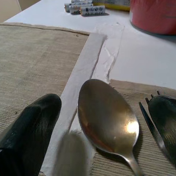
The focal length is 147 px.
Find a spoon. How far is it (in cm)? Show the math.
Location: (106, 118)
Edges: (93, 145), (133, 112)
Size in pixels = √((133 - 93)² + (145 - 112)²) = 52 px
Actual size ≈ 3.8 cm
Depth = focal length · actual size / size in pixels = 147 · 3.8 / 52 = 10.7 cm
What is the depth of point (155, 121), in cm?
9.2
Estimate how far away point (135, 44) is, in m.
0.20
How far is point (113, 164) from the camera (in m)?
0.09
